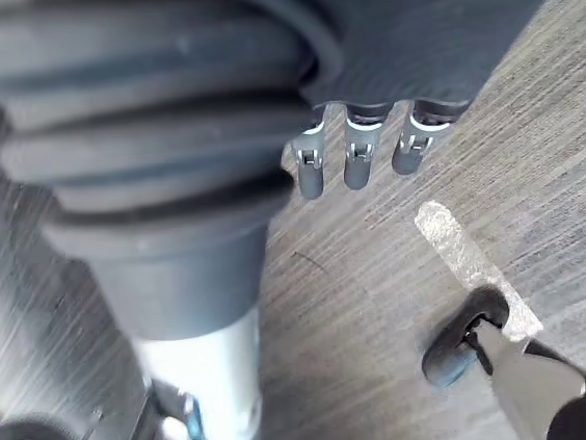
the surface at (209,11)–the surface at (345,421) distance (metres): 0.875
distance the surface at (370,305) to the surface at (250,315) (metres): 0.620
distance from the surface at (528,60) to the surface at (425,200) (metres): 0.252
